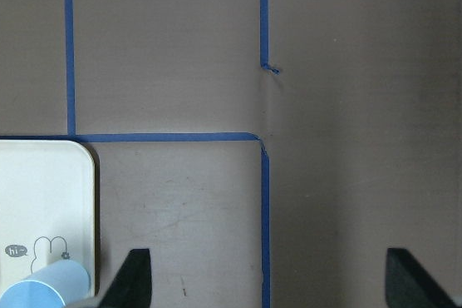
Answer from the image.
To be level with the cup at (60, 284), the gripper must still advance two hundred thirty-nine millimetres.
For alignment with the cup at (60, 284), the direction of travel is left.
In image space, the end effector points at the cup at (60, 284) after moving down.
